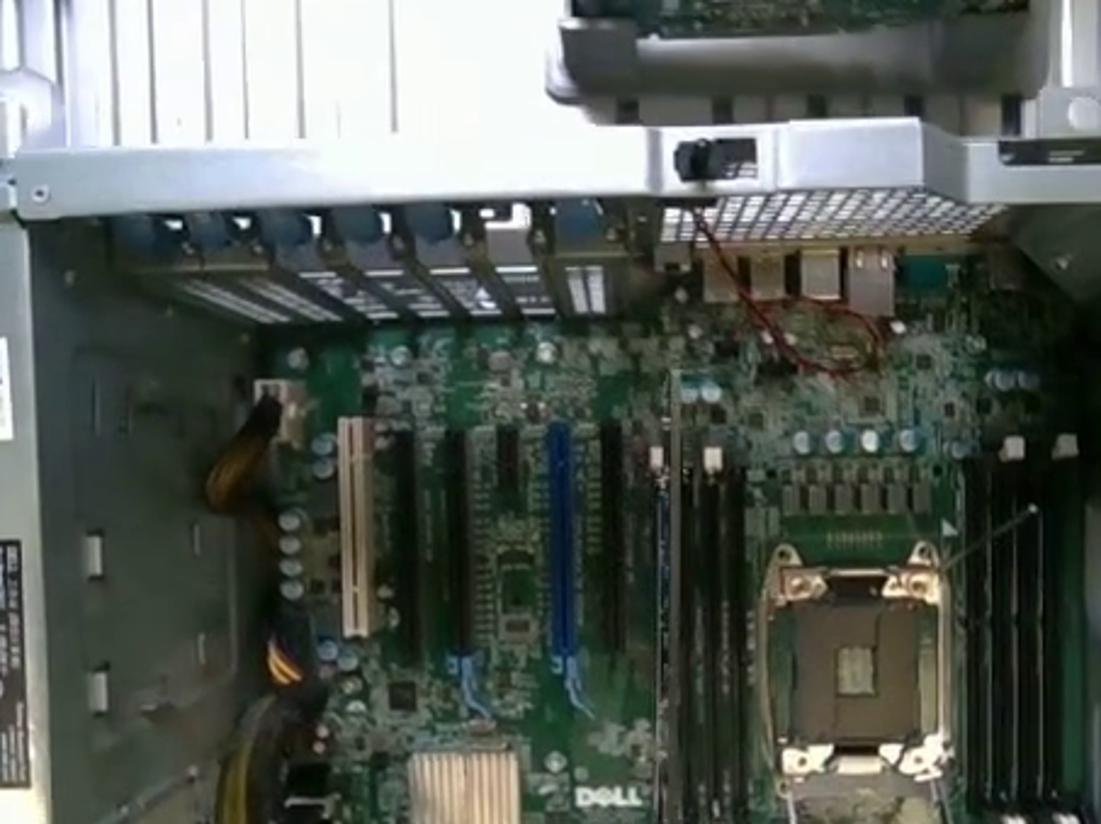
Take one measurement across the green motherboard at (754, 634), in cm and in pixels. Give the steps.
True span: about 30.3 cm
Endpoints: (318, 662), (1073, 614)
Span in pixels = sqrt((1073 - 318)^2 + (662 - 614)^2) = 757 px
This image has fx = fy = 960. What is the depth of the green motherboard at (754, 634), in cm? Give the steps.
Depth = focal length * true span / span in pixels = 960 * 30.3 / 757 = 38.4 cm
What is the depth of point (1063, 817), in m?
0.368
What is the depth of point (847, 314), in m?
0.378
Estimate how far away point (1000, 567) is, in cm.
38.0
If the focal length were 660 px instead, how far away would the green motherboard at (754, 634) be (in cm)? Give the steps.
Depth = focal length * true span / span in pixels = 660 * 30.3 / 757 = 26.4 cm
